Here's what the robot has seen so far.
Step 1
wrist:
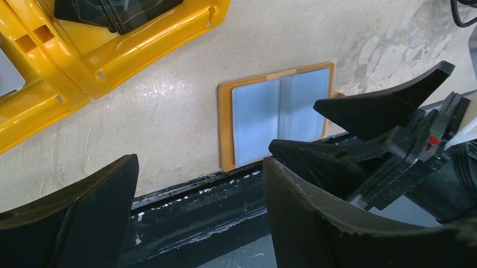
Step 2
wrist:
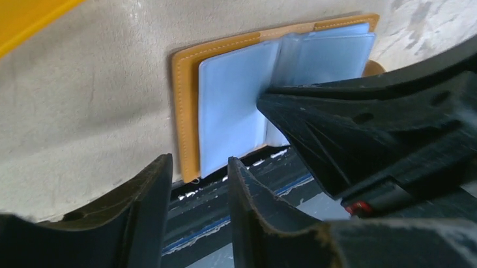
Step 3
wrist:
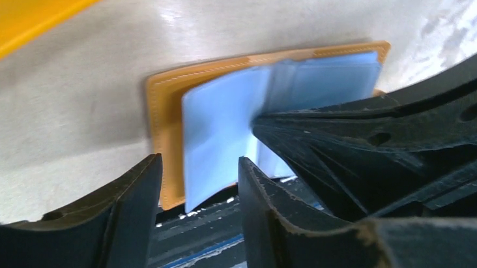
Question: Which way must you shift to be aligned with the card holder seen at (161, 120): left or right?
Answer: Left.

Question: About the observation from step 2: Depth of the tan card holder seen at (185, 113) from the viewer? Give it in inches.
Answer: Approximately 6.9 inches.

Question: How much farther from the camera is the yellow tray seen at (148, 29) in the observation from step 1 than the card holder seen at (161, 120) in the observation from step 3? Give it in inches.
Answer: 2.0 inches.

